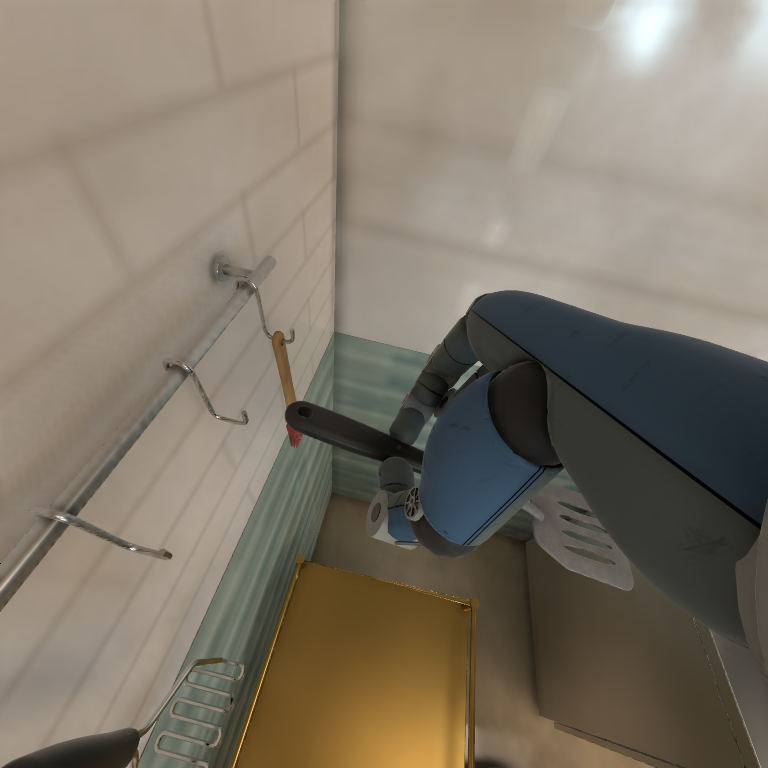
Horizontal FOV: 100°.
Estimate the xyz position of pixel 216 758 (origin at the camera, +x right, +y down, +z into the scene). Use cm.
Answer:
(-36.8, 82.4, 70.4)

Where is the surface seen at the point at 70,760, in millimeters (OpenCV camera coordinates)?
(-156, 188, 159)

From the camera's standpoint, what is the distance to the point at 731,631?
68 mm

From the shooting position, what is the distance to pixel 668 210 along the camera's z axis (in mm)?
511

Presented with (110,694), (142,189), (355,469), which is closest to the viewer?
(142,189)

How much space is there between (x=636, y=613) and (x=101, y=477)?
1.428 meters

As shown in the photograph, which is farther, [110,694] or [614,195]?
[614,195]

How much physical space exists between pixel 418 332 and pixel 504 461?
70.6cm

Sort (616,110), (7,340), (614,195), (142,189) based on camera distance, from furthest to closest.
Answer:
1. (614,195)
2. (616,110)
3. (142,189)
4. (7,340)

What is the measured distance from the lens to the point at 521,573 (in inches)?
65.11

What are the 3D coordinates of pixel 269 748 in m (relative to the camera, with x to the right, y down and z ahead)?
(-0.218, 0.695, 0.610)

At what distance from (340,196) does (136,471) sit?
1.800ft

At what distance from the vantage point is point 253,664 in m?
0.848

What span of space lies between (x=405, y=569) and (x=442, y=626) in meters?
0.899

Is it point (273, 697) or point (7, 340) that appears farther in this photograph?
point (273, 697)

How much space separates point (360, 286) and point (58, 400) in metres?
0.611

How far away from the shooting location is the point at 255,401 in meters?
0.453

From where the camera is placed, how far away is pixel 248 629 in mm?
710

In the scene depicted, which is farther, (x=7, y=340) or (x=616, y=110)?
(x=616, y=110)

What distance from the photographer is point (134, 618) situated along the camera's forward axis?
0.298 meters

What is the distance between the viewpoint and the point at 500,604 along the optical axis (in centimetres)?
155.5

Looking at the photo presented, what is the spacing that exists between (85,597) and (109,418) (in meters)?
0.138

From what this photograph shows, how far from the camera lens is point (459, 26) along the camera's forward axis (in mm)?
408
